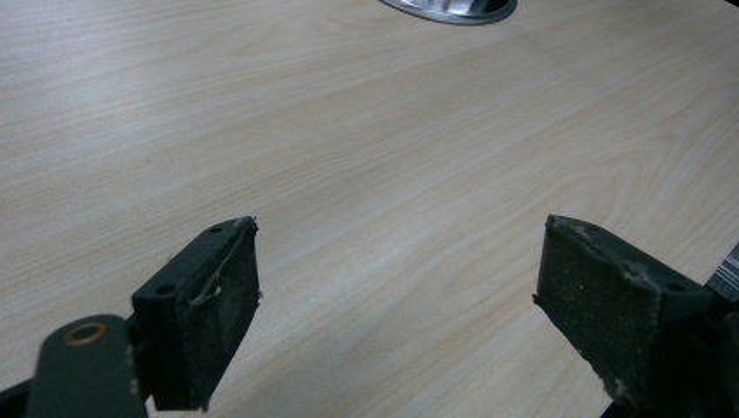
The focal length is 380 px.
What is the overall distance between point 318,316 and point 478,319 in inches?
2.46

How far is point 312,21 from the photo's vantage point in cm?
25.1

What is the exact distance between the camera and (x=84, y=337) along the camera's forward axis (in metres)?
0.061

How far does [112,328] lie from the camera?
0.062 metres

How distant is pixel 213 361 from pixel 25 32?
0.748ft

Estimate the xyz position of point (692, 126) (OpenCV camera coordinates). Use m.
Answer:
(0.228, -0.059, 0.264)

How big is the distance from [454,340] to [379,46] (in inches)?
7.55

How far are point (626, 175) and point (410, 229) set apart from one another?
0.472 ft

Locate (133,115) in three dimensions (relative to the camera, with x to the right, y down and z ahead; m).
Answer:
(-0.111, -0.044, 0.176)

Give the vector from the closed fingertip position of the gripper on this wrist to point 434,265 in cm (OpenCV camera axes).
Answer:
(1.8, 1.6, 4.5)

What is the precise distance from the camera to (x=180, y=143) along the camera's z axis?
0.562ft

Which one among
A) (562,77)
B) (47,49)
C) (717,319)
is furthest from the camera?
(562,77)

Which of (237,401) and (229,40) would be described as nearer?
(237,401)

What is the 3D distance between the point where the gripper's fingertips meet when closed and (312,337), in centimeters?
5.1

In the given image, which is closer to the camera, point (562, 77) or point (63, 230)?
point (63, 230)

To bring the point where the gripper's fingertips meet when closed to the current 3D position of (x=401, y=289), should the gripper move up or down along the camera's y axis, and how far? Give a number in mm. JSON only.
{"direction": "down", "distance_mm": 24}

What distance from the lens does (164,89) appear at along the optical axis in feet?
0.621

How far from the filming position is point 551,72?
0.890 feet

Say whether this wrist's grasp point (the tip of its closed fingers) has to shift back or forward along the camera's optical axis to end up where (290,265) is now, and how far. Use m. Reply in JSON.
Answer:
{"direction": "forward", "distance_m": 0.033}

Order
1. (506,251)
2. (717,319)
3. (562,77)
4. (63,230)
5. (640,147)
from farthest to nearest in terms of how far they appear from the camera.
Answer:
(562,77) > (640,147) > (506,251) > (63,230) > (717,319)

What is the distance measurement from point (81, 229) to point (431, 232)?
13.8 centimetres

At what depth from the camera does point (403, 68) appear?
0.239 m

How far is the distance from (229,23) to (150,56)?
0.179 ft

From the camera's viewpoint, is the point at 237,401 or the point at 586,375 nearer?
the point at 237,401

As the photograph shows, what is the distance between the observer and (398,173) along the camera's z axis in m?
0.186

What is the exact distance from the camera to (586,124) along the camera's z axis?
0.241m

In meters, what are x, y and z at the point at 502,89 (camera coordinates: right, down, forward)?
(0.087, -0.078, 0.246)
